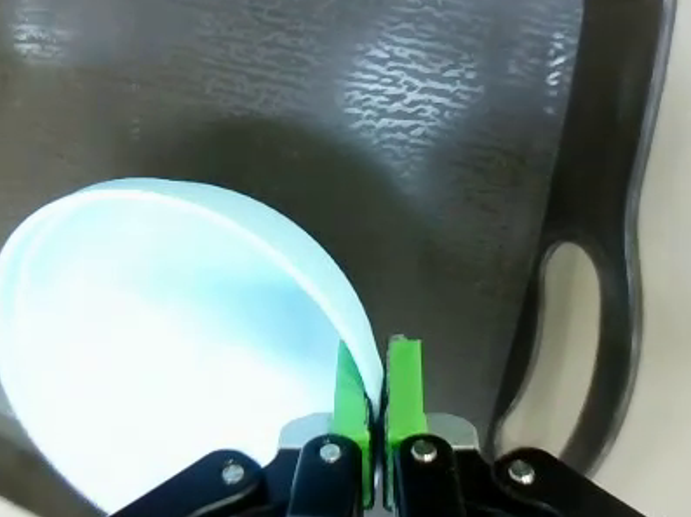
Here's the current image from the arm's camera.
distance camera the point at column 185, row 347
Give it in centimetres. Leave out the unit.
17.4

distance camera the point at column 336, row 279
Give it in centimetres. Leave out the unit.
13.7

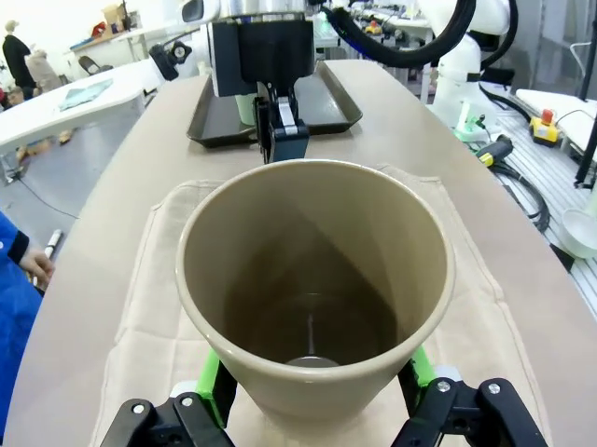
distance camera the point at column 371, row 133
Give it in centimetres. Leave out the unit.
53.0

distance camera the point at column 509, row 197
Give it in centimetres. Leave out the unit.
39.0

